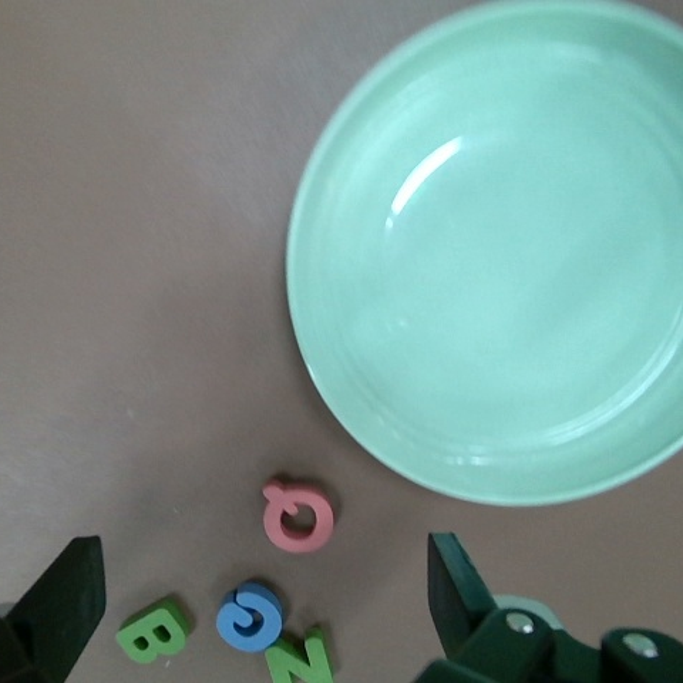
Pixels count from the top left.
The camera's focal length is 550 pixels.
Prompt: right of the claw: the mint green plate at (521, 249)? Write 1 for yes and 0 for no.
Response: 1

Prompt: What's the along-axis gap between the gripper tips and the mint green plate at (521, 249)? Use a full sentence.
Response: The remaining forward travel before the fingers are even with the mint green plate at (521, 249) is 83mm.

